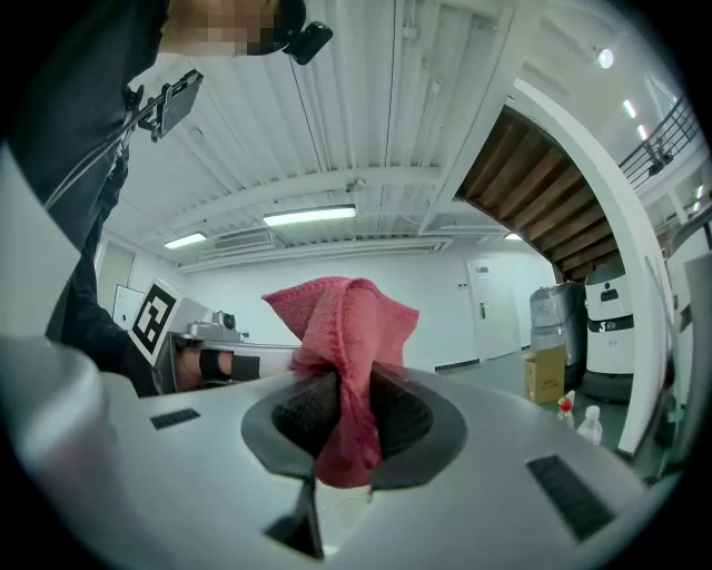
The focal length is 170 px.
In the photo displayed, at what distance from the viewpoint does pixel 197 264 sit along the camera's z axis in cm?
305.0

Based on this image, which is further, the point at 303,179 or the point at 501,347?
the point at 501,347

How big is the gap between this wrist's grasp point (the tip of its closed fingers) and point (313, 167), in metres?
2.140

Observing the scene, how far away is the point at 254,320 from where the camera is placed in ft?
10.015

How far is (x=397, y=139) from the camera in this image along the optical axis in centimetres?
137.9

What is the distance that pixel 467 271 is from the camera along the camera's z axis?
300.2cm

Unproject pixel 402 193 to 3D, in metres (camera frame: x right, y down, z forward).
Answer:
(0.677, -1.214, 2.114)

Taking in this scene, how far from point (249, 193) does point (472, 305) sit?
4104 mm

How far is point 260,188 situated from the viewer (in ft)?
5.952

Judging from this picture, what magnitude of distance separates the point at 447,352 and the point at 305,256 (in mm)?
3217

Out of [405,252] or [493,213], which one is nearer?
[493,213]

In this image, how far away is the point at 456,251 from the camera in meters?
3.112

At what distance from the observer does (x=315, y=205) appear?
2.312 m

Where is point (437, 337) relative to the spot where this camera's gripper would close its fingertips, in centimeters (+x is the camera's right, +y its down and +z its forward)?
(153.1, 96.8, 264.6)

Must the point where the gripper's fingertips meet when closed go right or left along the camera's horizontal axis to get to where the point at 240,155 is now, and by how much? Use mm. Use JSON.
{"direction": "left", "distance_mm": 1200}

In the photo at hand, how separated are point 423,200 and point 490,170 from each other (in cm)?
99.5

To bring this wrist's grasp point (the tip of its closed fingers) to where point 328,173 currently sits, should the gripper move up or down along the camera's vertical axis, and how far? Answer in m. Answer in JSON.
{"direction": "up", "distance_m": 1.313}

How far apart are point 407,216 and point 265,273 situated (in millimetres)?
2919

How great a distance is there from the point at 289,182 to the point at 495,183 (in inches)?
97.88

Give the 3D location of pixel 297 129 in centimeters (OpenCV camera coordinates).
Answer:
(-52.5, -143.5, 122.7)

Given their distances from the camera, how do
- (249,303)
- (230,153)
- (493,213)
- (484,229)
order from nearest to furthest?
(230,153), (493,213), (484,229), (249,303)

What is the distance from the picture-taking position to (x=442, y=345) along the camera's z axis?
8.904ft

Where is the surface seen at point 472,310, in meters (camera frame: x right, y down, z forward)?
(2.295, 0.557, 2.818)

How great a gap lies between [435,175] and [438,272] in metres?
1.880

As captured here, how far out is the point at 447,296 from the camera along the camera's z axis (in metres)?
2.919

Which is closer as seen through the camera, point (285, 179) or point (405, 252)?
point (285, 179)

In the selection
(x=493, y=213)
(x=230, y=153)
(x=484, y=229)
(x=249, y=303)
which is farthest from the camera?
(x=249, y=303)
